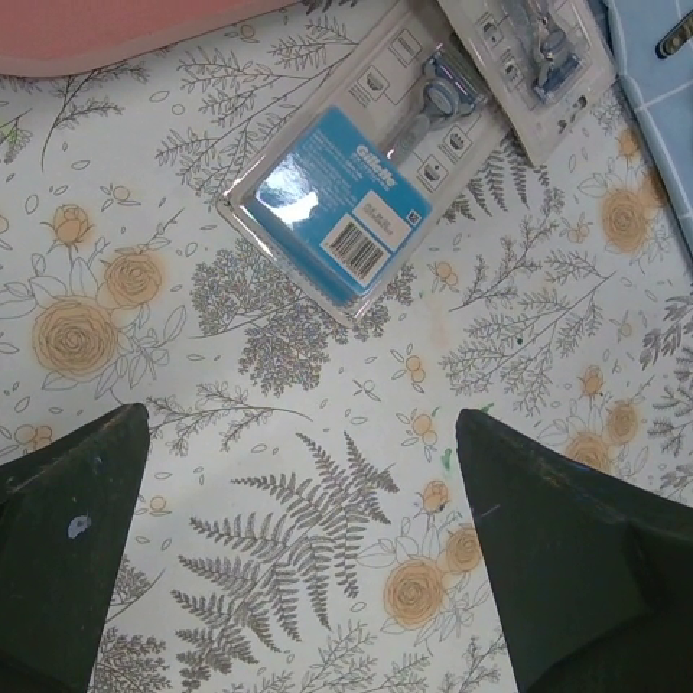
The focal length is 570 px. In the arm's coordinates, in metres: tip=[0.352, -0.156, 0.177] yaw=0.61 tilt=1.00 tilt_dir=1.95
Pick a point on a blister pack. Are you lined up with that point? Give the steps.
Blister pack: at (348, 188)
Spot straight below the gripper: (204, 409)
Offset right in the image ≈ 0.070 m
Offset up in the image ≈ 0.118 m
Image right, in the arm's axes = (cos(yaw), sin(yaw)) = (cos(0.61), sin(0.61)) = (0.820, 0.573)
Image up, in the arm's axes = (-sin(yaw), cos(yaw)) = (-0.573, 0.820)
Move = offset right · image right + offset up · image up = 0.070 · (0.820, 0.573) + 0.118 · (-0.573, 0.820) = (-0.010, 0.137) m
New position = tip + move = (0.352, -0.156) + (-0.010, 0.137) = (0.342, -0.019) m
Length of the move = √((-0.010)² + 0.137²) = 0.137 m
Lined up (within 0.02 m)? 0.137 ≥ 0.02, so no
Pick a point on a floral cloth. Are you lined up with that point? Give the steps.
Floral cloth: at (52, 275)
Spot straight below the gripper: (204, 409)
Offset right in the image ≈ -0.075 m
Offset up in the image ≈ 0.065 m
Image right, in the arm's axes = (cos(yaw), sin(yaw)) = (cos(0.61), sin(0.61)) = (0.820, 0.573)
Image up, in the arm's axes = (-sin(yaw), cos(yaw)) = (-0.573, 0.820)
Move = offset right · image right + offset up · image up = -0.075 · (0.820, 0.573) + 0.065 · (-0.573, 0.820) = (-0.099, 0.010) m
New position = tip + move = (0.352, -0.156) + (-0.099, 0.010) = (0.253, -0.146) m
Length of the move = √((-0.099)² + 0.010²) = 0.100 m
Lined up (within 0.02 m)? 0.100 ≥ 0.02, so no
